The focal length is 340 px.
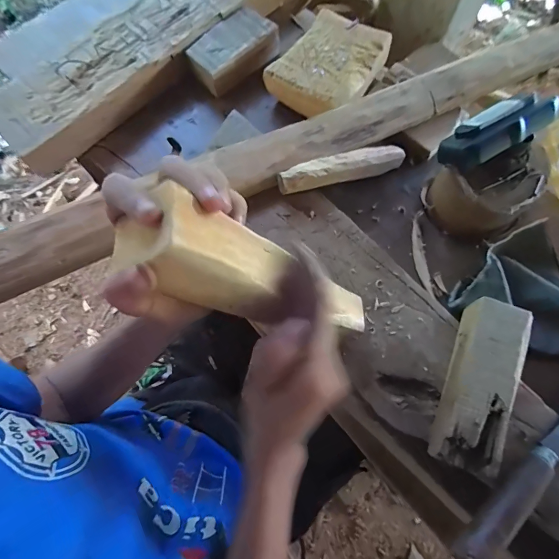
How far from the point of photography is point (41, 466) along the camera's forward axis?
0.202 m

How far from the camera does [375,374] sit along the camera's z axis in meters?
0.329

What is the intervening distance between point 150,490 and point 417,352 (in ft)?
0.914

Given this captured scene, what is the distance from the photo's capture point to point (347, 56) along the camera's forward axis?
45.5 centimetres

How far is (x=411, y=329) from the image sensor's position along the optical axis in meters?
0.343

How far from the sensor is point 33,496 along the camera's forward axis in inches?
7.21

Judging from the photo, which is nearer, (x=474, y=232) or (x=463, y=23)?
(x=474, y=232)

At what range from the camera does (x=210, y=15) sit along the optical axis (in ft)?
1.632

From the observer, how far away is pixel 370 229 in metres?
0.419

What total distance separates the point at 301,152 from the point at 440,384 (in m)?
0.294

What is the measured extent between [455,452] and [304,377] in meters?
0.174

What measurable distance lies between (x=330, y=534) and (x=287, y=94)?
3.533 ft

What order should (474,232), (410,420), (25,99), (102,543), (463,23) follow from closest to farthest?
(102,543) < (410,420) < (474,232) < (25,99) < (463,23)

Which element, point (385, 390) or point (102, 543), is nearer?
point (102, 543)

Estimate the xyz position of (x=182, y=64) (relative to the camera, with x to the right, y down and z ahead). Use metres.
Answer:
(-0.123, -0.271, 0.485)

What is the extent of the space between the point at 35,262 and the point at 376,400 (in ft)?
1.210

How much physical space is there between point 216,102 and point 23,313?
1214 mm

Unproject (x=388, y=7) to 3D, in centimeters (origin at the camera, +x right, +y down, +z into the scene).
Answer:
(20.7, -49.7, 69.4)

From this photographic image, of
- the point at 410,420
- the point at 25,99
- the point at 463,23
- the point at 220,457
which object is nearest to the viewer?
the point at 410,420

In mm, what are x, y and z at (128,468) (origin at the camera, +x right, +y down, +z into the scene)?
(-124, 158, 265)

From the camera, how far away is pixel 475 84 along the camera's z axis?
1.433 ft

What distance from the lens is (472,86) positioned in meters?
0.437

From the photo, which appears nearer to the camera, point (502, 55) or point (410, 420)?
point (410, 420)
